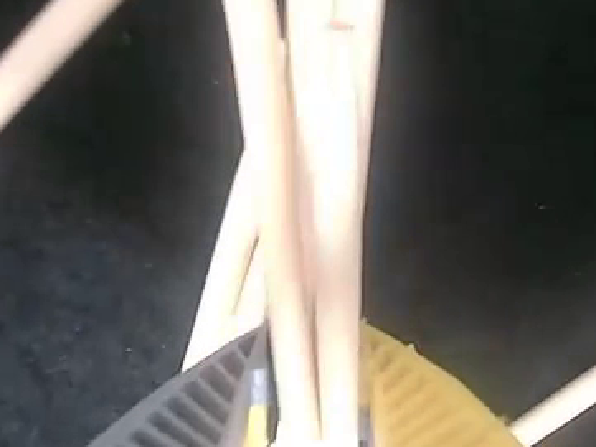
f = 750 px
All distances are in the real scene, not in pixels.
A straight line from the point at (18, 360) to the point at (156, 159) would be 0.050 m long.
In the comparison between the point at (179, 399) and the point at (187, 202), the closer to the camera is the point at (179, 399).
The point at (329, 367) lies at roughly 0.118 m from the camera.
